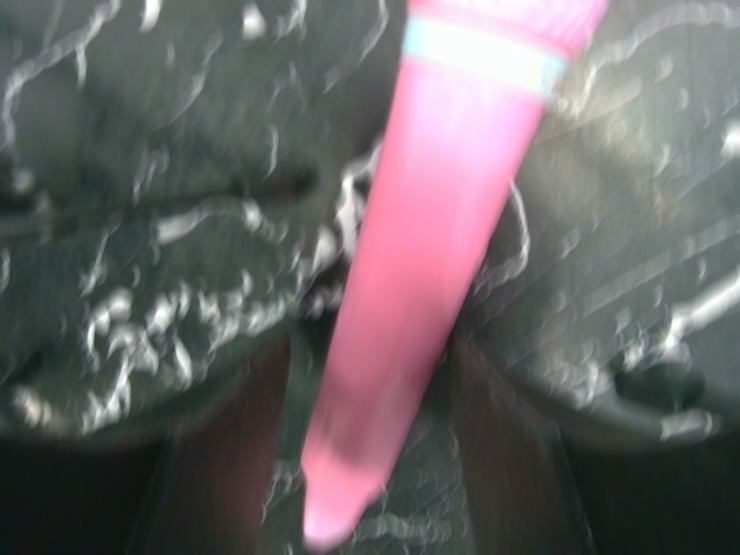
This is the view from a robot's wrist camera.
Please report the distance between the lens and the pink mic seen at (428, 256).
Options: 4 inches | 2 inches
4 inches
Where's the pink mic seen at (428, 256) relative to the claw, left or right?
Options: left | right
right
